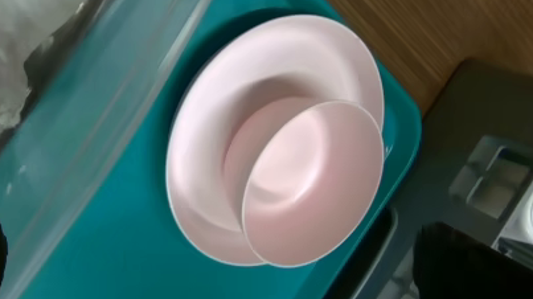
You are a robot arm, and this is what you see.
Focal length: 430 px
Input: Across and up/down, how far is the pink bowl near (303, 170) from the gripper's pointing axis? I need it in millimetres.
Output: Right by 73 millimetres; down by 137 millimetres
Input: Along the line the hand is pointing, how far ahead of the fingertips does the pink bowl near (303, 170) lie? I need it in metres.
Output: About 0.206 metres
